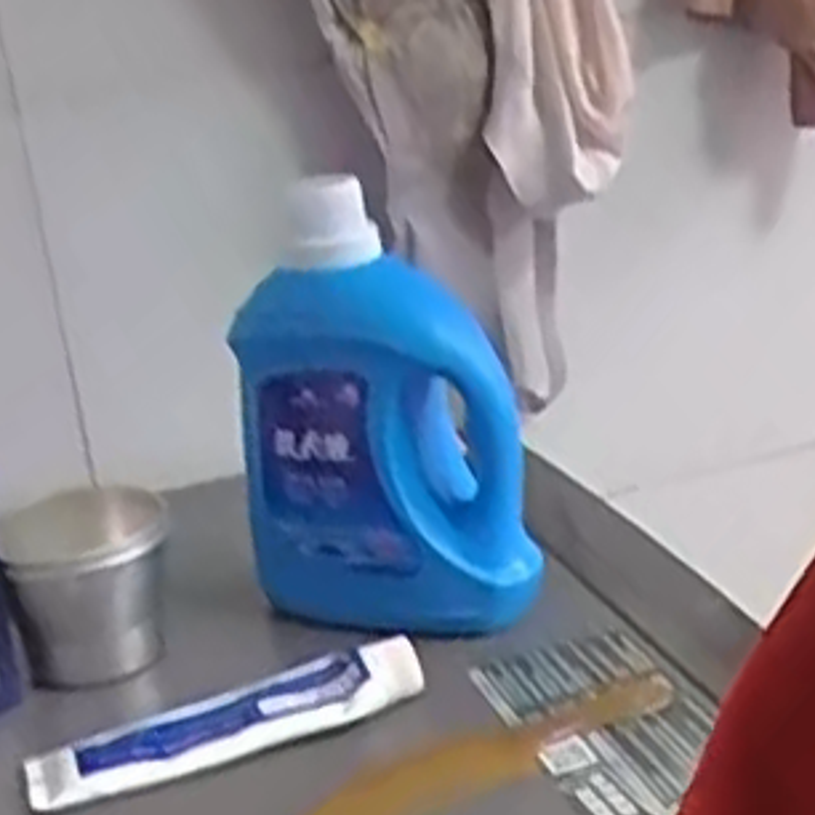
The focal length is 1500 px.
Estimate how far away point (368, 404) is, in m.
0.80
